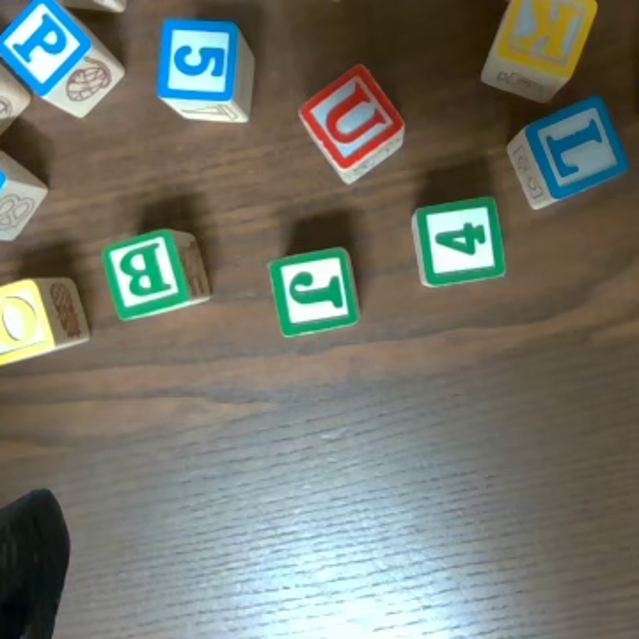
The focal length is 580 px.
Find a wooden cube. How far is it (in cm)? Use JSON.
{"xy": [29, 313], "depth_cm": 22.9}
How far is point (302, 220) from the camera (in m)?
0.249
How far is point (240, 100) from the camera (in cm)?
23.0
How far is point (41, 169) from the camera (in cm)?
25.6
